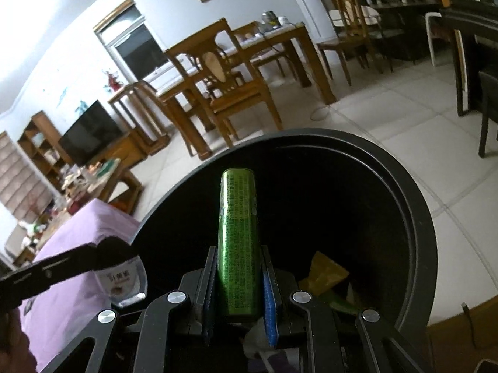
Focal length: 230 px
the flat green packet grip opening (cm): 2
